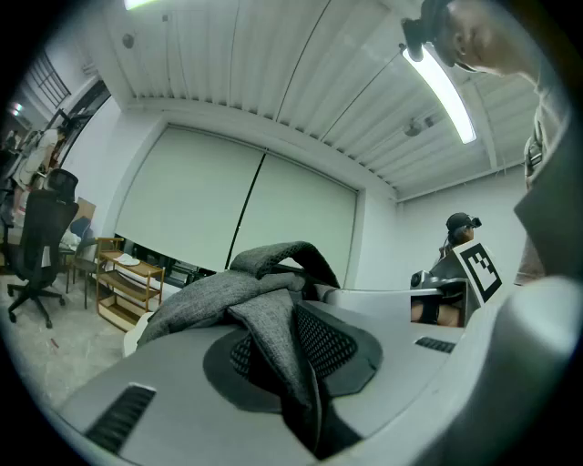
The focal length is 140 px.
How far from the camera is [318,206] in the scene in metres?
2.00

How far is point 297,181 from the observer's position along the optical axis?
6.361 ft

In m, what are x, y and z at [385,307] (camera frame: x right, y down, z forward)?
(0.075, 0.059, 0.088)

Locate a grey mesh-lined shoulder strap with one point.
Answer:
(272, 319)

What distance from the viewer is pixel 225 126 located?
4.831 ft

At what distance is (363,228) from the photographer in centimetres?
200.2

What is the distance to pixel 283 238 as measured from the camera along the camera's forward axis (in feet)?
5.81

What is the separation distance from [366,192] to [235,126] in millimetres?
2251

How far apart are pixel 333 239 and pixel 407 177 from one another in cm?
180.5

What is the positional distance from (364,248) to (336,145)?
1653 millimetres

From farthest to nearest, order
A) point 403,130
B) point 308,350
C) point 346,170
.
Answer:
1. point 346,170
2. point 403,130
3. point 308,350

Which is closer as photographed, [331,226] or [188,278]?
[188,278]

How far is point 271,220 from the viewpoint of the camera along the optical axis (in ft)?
5.72

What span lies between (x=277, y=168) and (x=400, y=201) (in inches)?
97.83

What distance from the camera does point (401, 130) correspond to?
3.970 feet

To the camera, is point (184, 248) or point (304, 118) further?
point (304, 118)

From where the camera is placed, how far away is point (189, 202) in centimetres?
144.0

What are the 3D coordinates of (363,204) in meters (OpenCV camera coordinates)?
(1.208, -0.481, 2.115)
